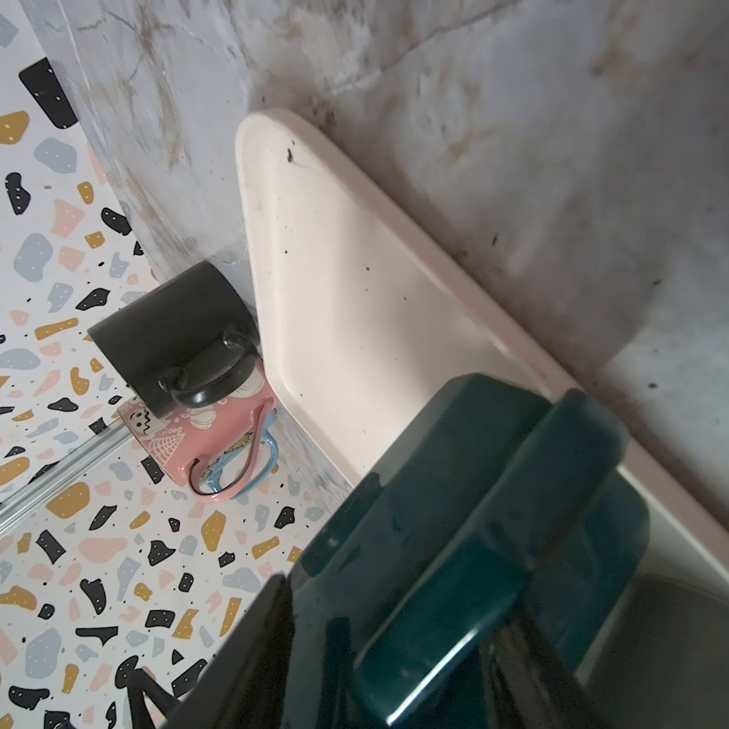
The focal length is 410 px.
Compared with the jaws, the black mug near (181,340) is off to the left.
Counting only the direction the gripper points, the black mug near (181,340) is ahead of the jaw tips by 213 millimetres.
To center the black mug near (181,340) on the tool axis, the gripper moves 145 millimetres to the left and 35 millimetres down.
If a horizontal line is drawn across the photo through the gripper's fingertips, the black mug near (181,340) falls above it.
